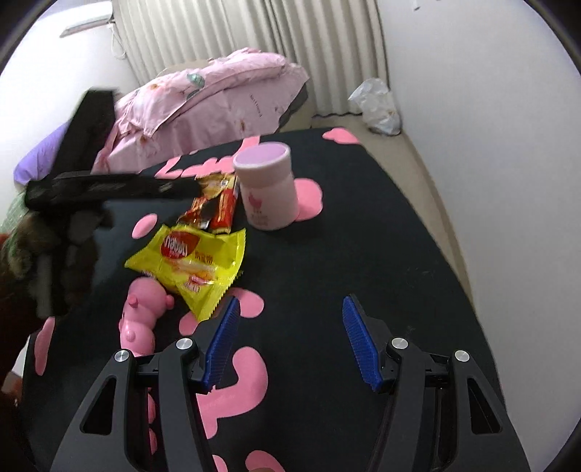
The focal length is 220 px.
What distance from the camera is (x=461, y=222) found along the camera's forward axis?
2.062 feet

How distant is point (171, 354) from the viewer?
0.07 m

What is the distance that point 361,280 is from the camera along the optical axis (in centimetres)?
15.4

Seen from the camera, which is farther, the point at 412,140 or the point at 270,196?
the point at 412,140

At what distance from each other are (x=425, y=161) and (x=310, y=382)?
1.23 meters

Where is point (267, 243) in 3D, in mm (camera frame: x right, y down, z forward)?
(-21, 0, 193)

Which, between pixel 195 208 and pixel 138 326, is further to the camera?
pixel 195 208

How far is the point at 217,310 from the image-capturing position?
0.16 meters

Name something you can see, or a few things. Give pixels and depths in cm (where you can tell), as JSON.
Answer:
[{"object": "pink pig-like toy", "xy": [142, 316], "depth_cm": 13.0}, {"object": "pink-quilted bed", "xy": [210, 101], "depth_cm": 45.1}, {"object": "clear plastic bag", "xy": [377, 105]}, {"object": "yellow wrapper", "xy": [192, 261], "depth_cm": 17.4}, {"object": "red wrapper", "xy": [214, 207], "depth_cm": 21.1}]

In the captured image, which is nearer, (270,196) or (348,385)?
(348,385)

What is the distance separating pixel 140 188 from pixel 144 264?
7.7 cm

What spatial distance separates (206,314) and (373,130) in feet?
5.71

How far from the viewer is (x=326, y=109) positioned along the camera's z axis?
1.83 m

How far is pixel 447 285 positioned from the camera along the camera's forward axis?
13.6 centimetres

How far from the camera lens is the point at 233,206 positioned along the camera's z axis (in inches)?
8.59

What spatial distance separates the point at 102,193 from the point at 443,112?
3.399 ft

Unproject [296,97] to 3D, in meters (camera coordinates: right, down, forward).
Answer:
(0.035, -0.871, 1.126)

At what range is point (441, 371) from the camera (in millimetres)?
60
